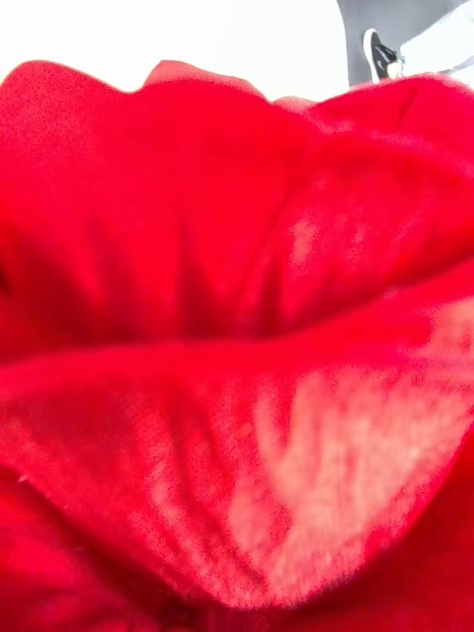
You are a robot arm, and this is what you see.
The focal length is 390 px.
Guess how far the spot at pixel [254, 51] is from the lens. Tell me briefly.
In camera coordinates, the spot at pixel [254, 51] has a depth of 0.290 metres.
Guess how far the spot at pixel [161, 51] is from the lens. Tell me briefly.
In camera coordinates, the spot at pixel [161, 51] has a depth of 0.243 metres.
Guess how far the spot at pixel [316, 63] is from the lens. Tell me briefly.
In camera coordinates, the spot at pixel [316, 63] has a depth of 0.332 metres.
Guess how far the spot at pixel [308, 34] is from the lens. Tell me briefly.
In camera coordinates, the spot at pixel [308, 34] has a depth of 0.325 metres.
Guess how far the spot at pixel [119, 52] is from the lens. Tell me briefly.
In camera coordinates, the spot at pixel [119, 52] has a depth of 0.227 metres.
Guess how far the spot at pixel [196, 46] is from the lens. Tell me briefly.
In camera coordinates, the spot at pixel [196, 46] has a depth of 0.259 metres.
